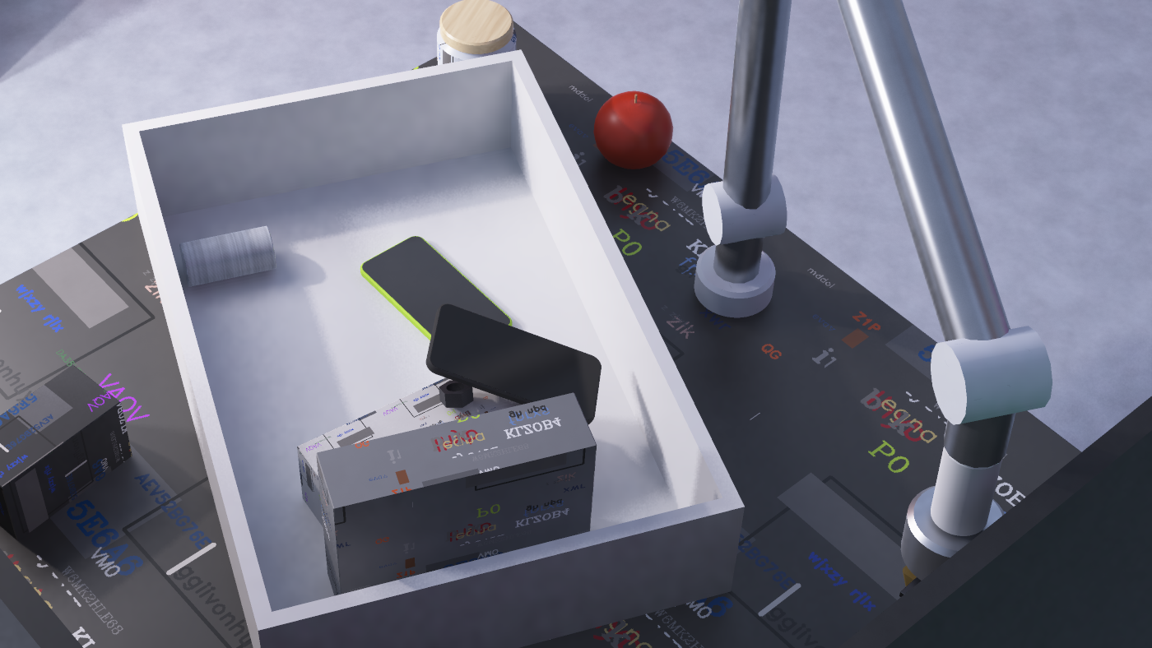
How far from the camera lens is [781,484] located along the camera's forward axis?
5.737ft

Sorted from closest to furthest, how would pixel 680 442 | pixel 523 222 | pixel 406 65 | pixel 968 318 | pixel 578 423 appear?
pixel 968 318, pixel 578 423, pixel 680 442, pixel 523 222, pixel 406 65

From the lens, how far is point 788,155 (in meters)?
2.989

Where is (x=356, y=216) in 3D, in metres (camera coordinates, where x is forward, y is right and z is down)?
(1.956, -0.220, -0.108)

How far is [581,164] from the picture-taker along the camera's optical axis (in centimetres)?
202.4

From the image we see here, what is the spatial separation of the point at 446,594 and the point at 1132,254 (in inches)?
65.19

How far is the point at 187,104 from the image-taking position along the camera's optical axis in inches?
118.90

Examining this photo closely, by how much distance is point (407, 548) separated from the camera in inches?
61.89

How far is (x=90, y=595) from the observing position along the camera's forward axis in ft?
5.389

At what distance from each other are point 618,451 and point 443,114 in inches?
16.65

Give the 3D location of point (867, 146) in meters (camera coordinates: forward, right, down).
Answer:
(3.009, 0.450, -0.274)

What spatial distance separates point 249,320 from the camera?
1.856m

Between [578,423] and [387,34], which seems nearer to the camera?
[578,423]

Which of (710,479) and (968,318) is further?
(710,479)

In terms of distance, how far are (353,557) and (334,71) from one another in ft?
5.413

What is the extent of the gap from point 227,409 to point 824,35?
167.6cm

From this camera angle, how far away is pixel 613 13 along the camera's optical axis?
126.29 inches

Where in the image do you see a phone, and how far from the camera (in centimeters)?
(509, 360), 170.8 centimeters
